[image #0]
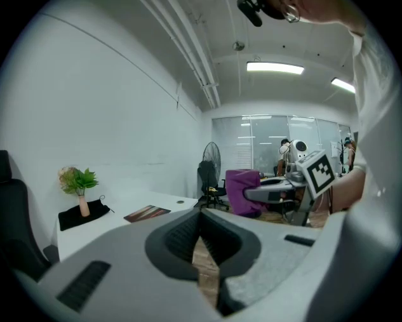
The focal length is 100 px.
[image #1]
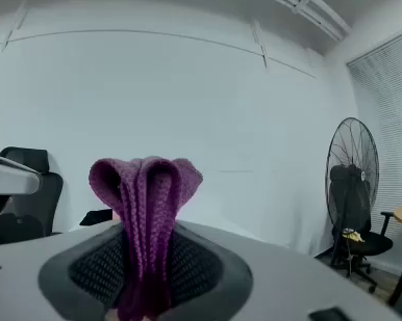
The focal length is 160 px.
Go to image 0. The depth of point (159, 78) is 105.8 centimetres.
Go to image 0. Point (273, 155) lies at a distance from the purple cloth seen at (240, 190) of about 260.2 centimetres.
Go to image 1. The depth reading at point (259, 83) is 133.4 centimetres.
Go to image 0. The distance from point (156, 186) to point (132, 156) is 48.0 centimetres.
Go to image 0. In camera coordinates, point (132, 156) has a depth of 80.9 centimetres.
